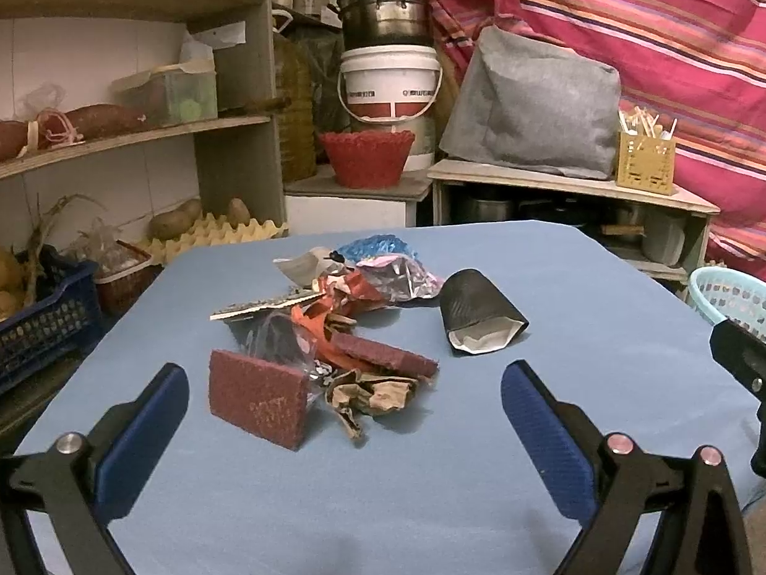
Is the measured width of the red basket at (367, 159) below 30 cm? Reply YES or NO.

YES

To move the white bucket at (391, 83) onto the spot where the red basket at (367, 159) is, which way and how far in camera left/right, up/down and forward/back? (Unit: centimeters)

left: 7.9; down: 25.6; back: 13.5

